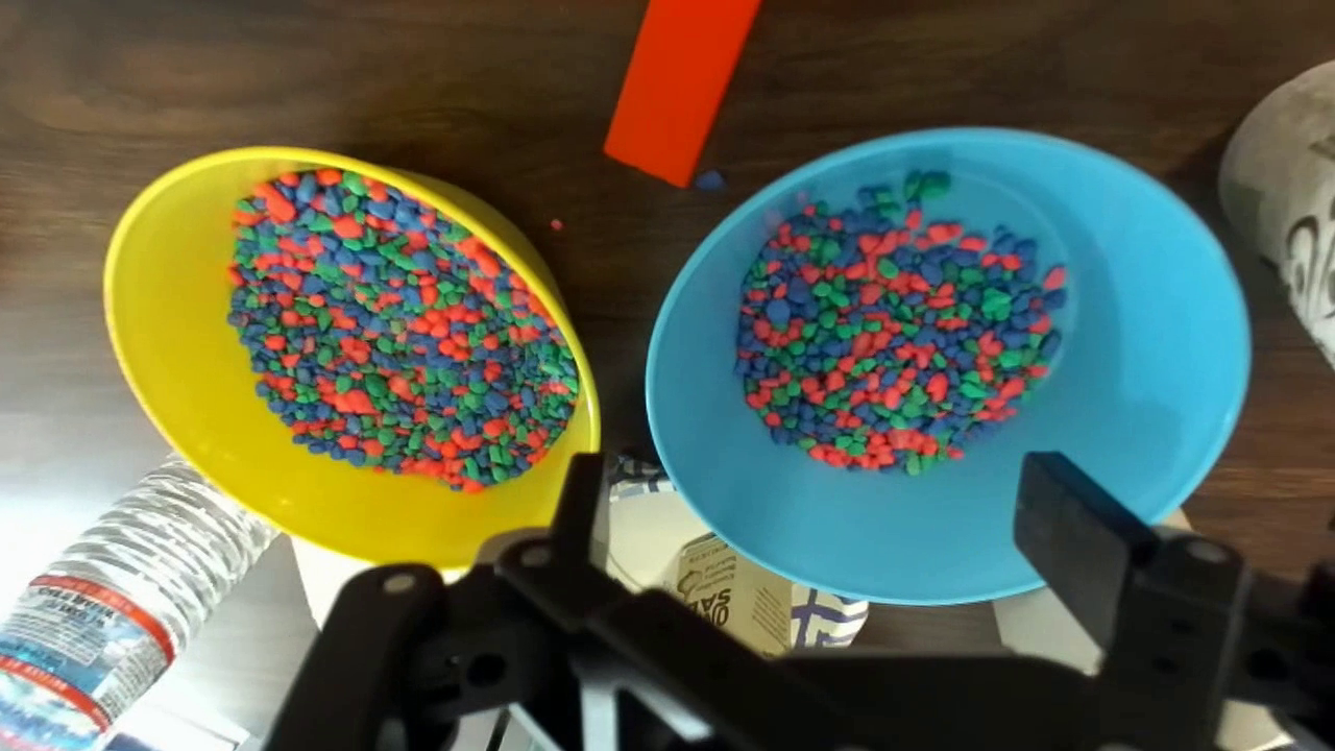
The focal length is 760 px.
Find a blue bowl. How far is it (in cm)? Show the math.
Location: (1141, 293)
Edge pixels: (647, 406), (1247, 327)
Size in pixels = √((1247 − 647)² + (406 − 327)²) = 605 px
True size ≈ 16.8 cm
Depth = focal length × true size ÷ size in pixels = 760 × 16.8 ÷ 605 = 21.1 cm
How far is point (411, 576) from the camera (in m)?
0.107
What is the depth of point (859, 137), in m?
0.259
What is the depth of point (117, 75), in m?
0.292
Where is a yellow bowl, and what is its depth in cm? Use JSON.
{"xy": [177, 287], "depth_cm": 28.1}
